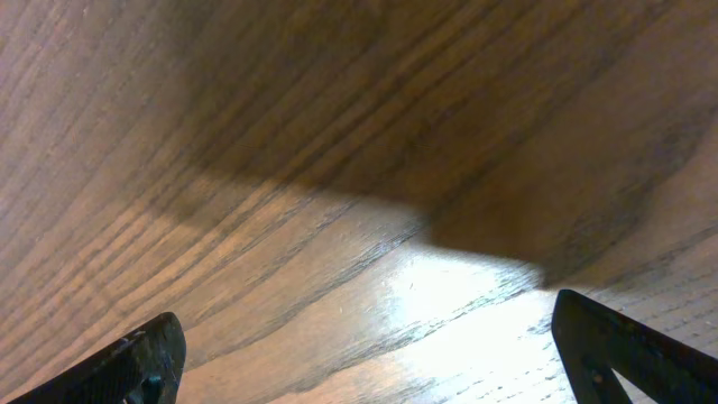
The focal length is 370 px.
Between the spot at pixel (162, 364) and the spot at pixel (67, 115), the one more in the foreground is the spot at pixel (162, 364).
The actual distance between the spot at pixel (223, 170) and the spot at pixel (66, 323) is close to 108 millimeters.
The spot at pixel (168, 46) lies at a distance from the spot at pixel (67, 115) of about 49 millimeters.
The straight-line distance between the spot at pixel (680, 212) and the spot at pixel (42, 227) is 214 millimeters.
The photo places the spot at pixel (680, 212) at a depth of 94 millimeters.
